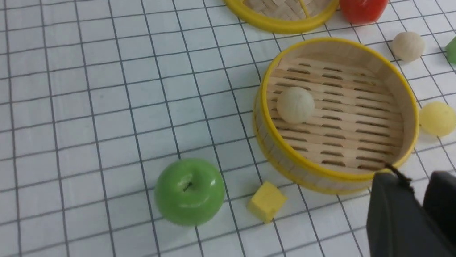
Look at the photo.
The breadth of the green apple is about 0.079 m.
